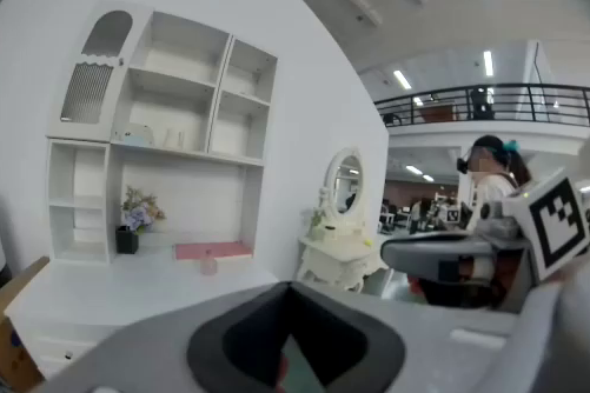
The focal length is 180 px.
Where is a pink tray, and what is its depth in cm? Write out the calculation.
Location: (224, 248)
Opposite edges: (174, 252), (250, 249)
Apparent size = sqrt((250 - 174)^2 + (252 - 249)^2) = 76 px
True size ≈ 40.8 cm
Distance from the camera = focal length * true size / apparent size = 180 * 40.8 / 76 = 96.6 cm
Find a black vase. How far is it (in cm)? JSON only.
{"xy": [127, 240], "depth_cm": 67.8}
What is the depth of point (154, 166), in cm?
80.1
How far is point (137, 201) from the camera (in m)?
0.664
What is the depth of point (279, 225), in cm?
118.3
